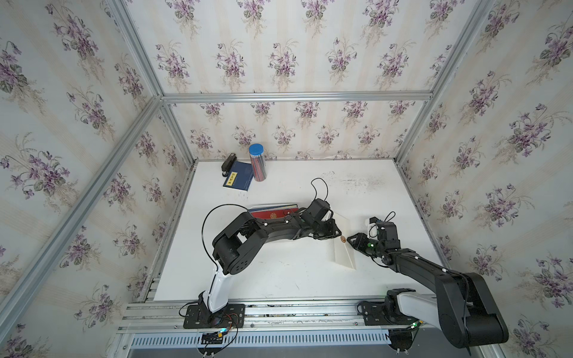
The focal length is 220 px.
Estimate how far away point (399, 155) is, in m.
1.237
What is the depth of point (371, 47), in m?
0.853
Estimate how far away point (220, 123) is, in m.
1.092
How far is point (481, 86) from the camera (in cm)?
76.6
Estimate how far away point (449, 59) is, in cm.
85.8
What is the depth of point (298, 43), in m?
0.841
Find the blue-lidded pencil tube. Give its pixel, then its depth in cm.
(256, 152), 99.7 cm
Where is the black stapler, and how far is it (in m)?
(227, 165), 1.146 m
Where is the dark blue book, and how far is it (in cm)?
(240, 174), 115.4 cm
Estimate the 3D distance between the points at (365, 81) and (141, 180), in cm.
101.9
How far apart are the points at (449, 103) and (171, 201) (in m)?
1.330
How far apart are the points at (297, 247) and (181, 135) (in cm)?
80.1
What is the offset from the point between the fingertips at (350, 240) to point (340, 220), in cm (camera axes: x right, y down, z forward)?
-2.6, -7.6, 6.5
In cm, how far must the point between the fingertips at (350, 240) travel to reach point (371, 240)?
12.4
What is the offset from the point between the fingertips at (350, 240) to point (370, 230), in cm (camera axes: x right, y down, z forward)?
4.6, -6.6, -10.4
